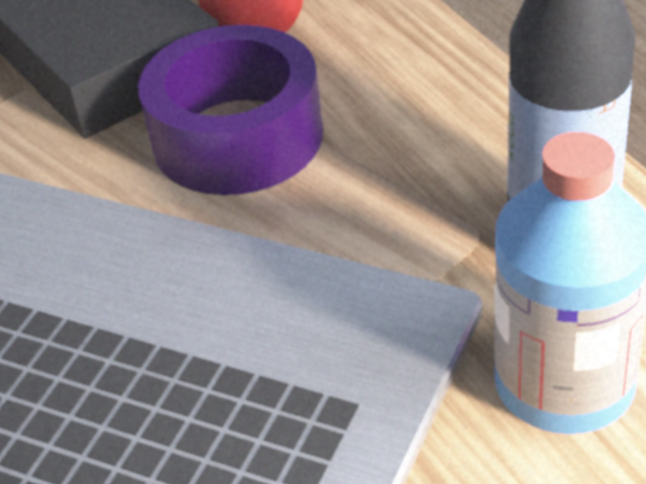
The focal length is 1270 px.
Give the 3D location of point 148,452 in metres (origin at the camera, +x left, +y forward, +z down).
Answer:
(0.083, 0.610, 0.100)

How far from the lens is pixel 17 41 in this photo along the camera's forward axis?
82.9 centimetres

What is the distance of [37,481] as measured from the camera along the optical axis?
0.604 meters

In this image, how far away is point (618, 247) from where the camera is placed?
21.31 inches

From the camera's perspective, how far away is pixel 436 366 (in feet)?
2.075

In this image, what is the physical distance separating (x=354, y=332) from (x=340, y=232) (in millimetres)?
89

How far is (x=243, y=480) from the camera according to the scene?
59.3cm

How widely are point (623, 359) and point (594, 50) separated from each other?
0.143m

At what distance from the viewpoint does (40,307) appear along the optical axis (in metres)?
0.687

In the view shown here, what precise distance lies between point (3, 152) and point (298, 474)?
32.9 centimetres

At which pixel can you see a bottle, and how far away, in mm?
(571, 24), 580 mm

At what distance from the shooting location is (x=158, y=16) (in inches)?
32.53

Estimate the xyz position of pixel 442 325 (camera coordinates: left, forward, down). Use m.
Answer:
(-0.061, 0.652, 0.043)

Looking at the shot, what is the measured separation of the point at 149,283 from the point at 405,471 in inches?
7.31

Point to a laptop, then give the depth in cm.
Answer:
(88,399), 63.6 cm

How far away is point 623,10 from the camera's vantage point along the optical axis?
591 millimetres
